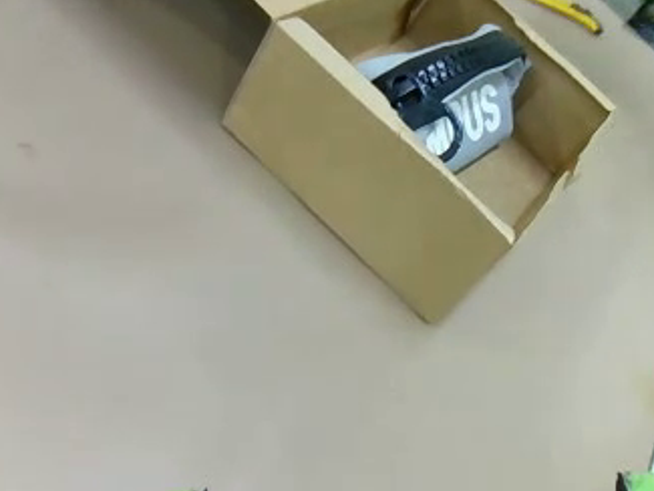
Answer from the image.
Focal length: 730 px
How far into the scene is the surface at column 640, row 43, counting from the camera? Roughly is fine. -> Approximately 0.91 meters
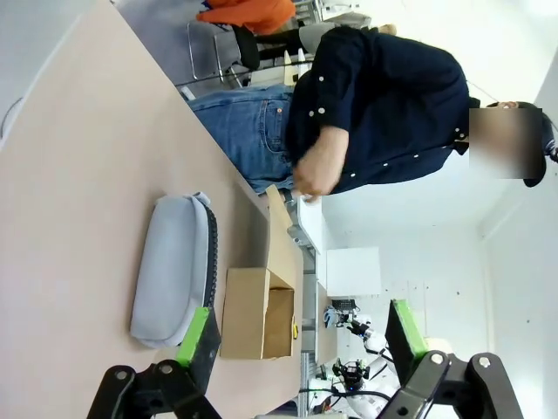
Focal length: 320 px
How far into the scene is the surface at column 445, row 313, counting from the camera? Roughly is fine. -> Approximately 3.03 meters
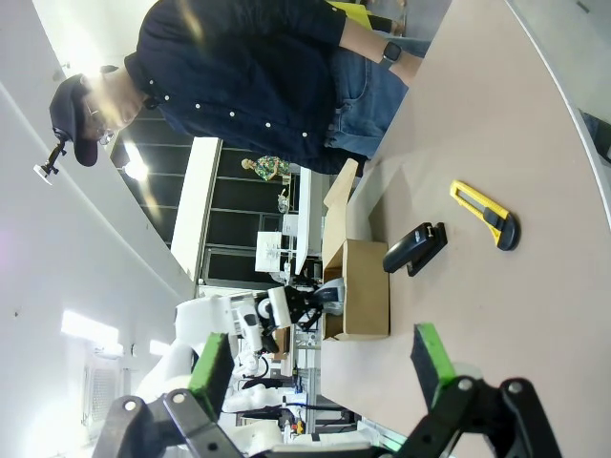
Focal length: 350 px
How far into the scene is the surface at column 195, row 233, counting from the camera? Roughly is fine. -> Approximately 6.18 meters
